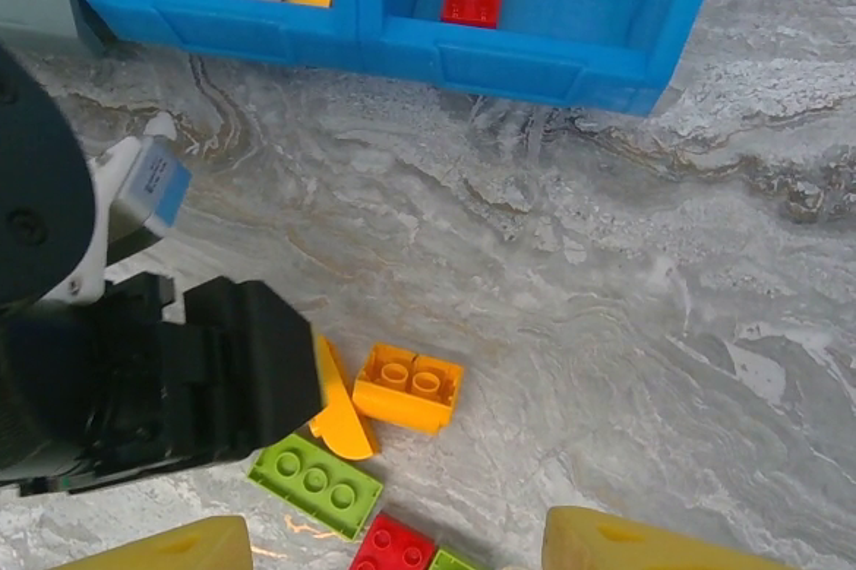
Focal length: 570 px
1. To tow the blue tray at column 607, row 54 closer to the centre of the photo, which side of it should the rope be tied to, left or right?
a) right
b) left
b) left
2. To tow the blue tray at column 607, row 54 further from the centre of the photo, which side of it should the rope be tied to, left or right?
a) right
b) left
a) right
